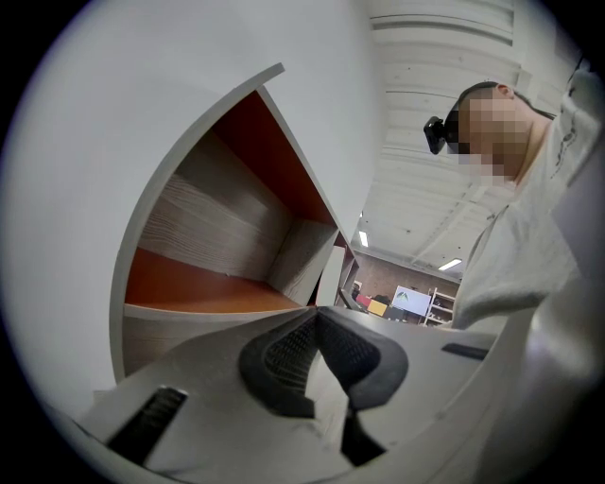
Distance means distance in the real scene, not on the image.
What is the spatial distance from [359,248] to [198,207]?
563.0cm

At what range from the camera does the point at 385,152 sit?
5.174ft

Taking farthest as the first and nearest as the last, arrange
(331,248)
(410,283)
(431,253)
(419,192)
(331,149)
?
(410,283)
(431,253)
(419,192)
(331,149)
(331,248)

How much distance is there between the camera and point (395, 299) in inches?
167.42

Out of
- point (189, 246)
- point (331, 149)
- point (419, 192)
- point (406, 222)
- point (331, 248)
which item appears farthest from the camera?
point (406, 222)

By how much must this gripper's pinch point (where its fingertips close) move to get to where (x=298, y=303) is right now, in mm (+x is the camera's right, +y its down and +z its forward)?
(-33, 97, 198)

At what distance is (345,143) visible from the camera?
515mm

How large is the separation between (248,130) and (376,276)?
5.719 meters

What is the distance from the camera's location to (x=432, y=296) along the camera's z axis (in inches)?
147.85

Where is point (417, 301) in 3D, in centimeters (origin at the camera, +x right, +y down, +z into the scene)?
(365.4, 212.3, 389.3)

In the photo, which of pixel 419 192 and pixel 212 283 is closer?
pixel 212 283

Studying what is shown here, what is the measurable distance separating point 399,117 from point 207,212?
185.4 centimetres

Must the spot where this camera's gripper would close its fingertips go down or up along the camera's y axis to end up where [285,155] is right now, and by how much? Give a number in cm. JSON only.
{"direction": "up", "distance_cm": 16.3}

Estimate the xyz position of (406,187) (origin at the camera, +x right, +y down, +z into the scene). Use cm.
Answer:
(155.0, -81.4, 195.1)

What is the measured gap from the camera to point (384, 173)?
1929mm

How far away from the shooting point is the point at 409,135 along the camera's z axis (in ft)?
3.880

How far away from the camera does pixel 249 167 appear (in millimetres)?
237

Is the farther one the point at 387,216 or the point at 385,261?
the point at 385,261

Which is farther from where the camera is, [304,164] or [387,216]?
[387,216]

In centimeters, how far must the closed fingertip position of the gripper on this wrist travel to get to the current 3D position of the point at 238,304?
12.8

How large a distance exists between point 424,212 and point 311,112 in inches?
113.25

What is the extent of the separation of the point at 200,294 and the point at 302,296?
218mm

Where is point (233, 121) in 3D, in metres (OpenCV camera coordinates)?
(-0.092, -0.144, 0.134)

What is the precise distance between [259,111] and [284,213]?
0.254 meters

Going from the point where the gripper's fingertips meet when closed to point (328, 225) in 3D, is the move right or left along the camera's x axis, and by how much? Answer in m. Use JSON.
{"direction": "right", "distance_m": 0.041}

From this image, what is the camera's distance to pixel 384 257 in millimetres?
4920

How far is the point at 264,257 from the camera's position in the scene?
0.341 metres
